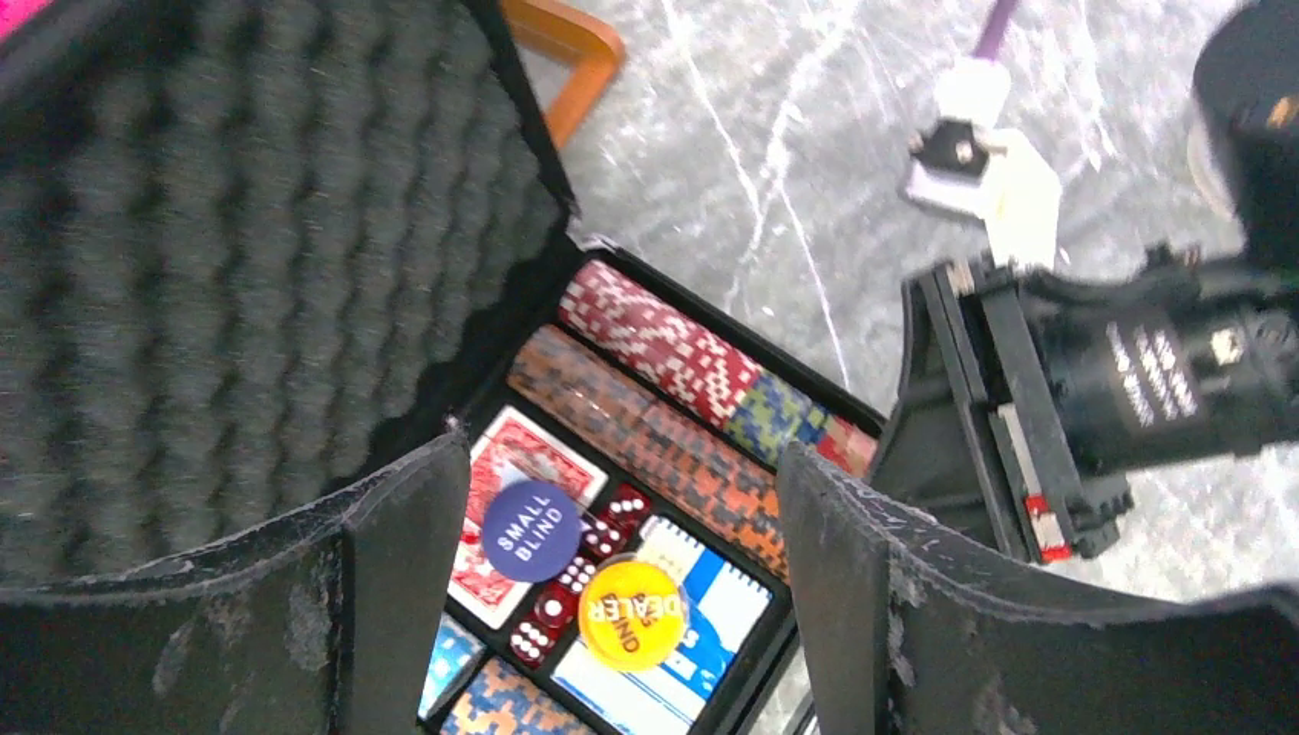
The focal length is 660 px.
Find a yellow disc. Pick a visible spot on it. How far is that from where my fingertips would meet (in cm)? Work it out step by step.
Where the fingertips would meet: at (620, 449), depth ≈ 14.9 cm
Yellow disc: at (636, 611), depth ≈ 30.3 cm
Forward = object depth - fingertip depth = 30.3 - 14.9 = 15.4 cm
Right of the fingertips ≈ 0.1 cm
Down from the fingertips ≈ 9.3 cm
Straight-line distance = √(forward² + right² + down²) = √(15.4² + 0.1² + 9.3²) = 18.0 cm
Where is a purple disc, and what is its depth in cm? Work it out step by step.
Pixel: (532, 530)
Edges: (523, 583), (540, 481)
Apparent size = √((540 - 523)² + (583 - 481)²) = 103 px
Real size ≈ 4.7 cm
Distance = focal length · real size / apparent size = 660 · 4.7 / 103 = 30.1 cm
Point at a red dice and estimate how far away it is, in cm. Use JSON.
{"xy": [596, 536], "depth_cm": 32.1}
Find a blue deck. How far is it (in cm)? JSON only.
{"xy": [711, 620], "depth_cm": 31.0}
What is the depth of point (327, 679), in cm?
8.5
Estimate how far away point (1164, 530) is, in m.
0.352
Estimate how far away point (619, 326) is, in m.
0.336
